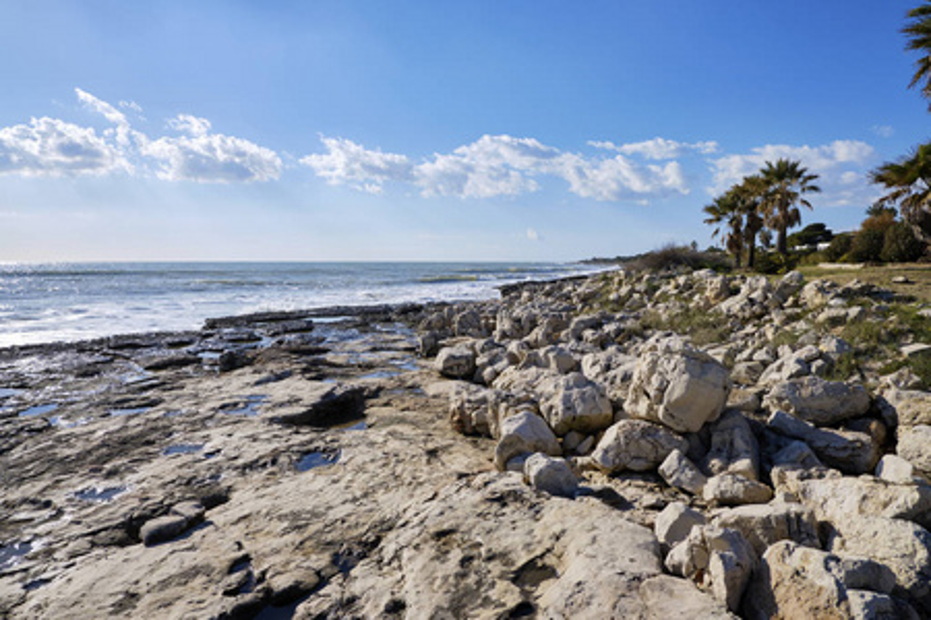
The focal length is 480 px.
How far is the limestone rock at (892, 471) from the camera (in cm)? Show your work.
Edge pixels: (875, 470), (914, 470)
Actual size ≈ 36.9 cm
Apparent size = 914 - 875 = 39 px
Distance from the camera = focal length · actual size / apparent size = 480 · 36.9 / 39 = 454.2 cm
